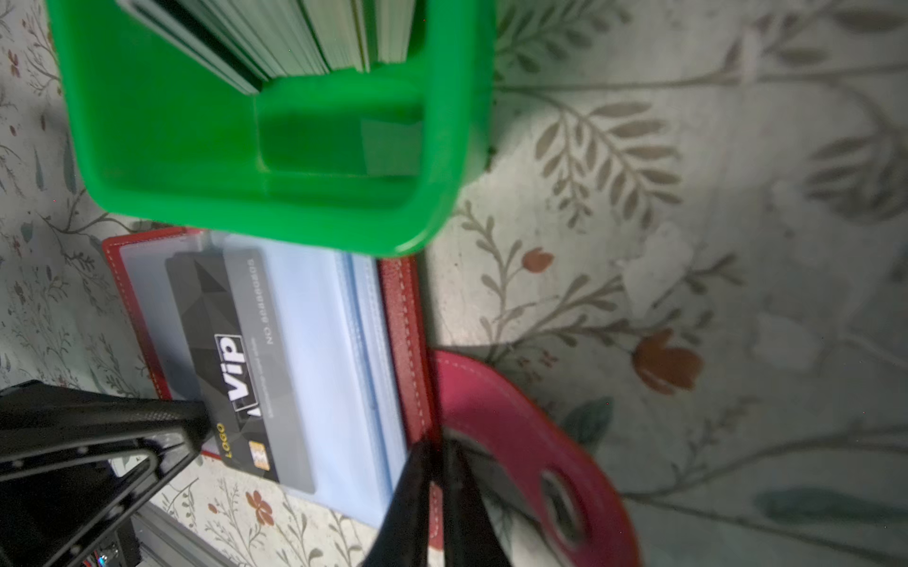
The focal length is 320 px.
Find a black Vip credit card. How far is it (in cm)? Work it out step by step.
Position in the image: (234, 343)
Endpoints: (211, 252), (270, 479)
Size in pixels = √((270 - 211)² + (479 - 252)²) = 235 px
True size ≈ 8.5 cm
Distance from the camera = focal length × true size / size in pixels = 320 × 8.5 / 235 = 11.6 cm
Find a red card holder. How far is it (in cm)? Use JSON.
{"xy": [455, 394], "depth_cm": 8.7}
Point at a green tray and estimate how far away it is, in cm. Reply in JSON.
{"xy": [338, 160], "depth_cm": 9.0}
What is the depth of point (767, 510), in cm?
6.3
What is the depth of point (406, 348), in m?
0.087
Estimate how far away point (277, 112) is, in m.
0.095
